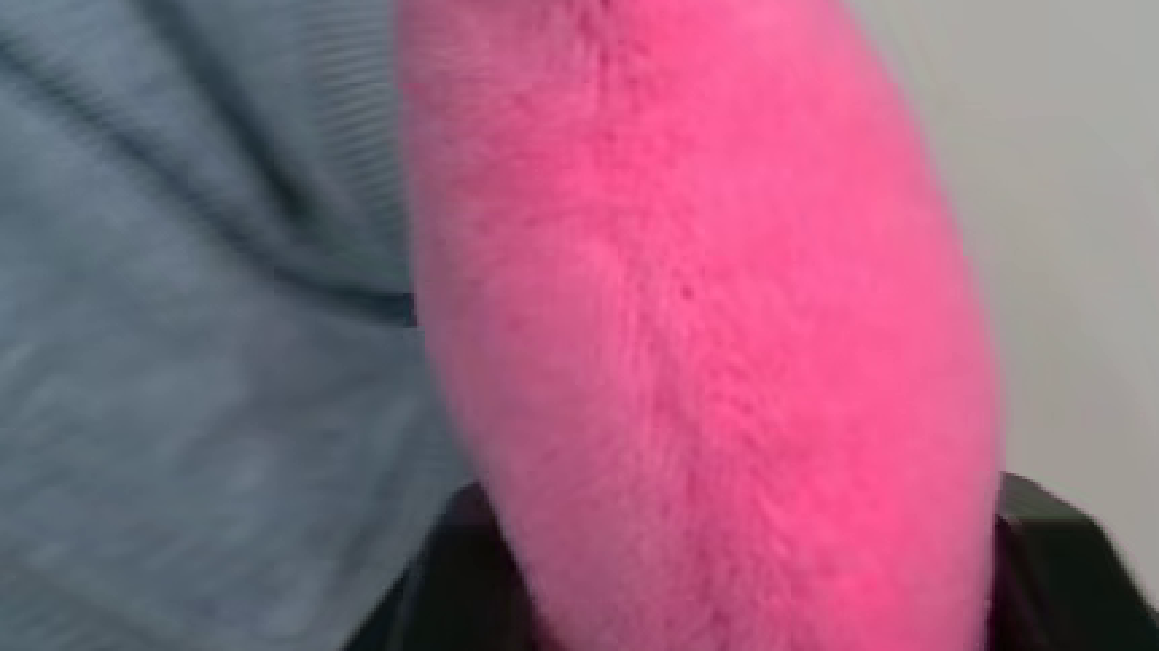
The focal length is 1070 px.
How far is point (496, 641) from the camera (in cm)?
6.3
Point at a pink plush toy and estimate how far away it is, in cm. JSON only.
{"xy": [705, 324], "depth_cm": 6.1}
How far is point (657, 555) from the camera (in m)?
0.062
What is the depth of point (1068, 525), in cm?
7.1
